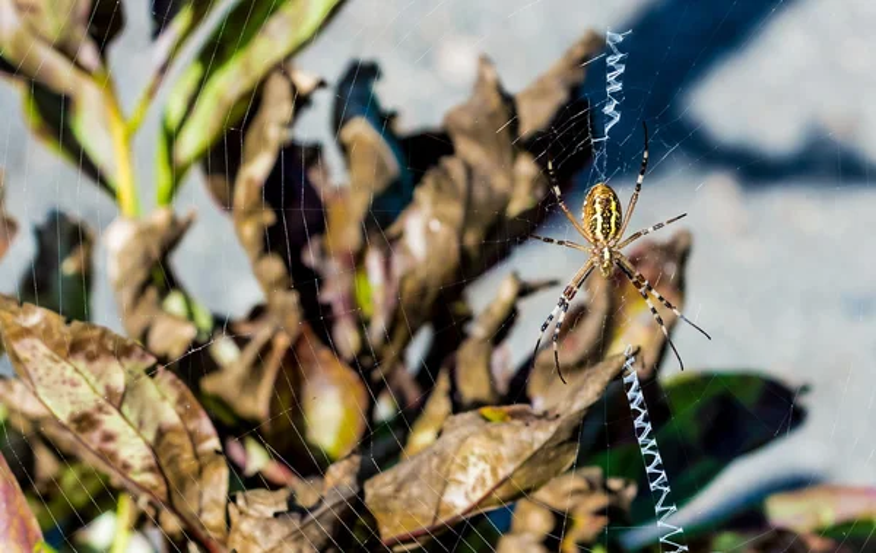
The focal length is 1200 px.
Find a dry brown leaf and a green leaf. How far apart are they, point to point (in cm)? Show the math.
Dry brown leaf: at (462, 207), depth ≈ 20.4 cm
Green leaf: at (702, 431), depth ≈ 22.0 cm
Difference across the image ≈ 6.0 cm
Depth difference = 22.0 − 20.4 = 1.6 cm
Distance = √(difference across the image² + depth difference²) = √(6.0² + 1.6²) = 6.2 cm
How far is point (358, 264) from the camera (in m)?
0.206
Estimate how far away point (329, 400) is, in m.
0.202
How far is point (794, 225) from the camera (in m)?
0.243
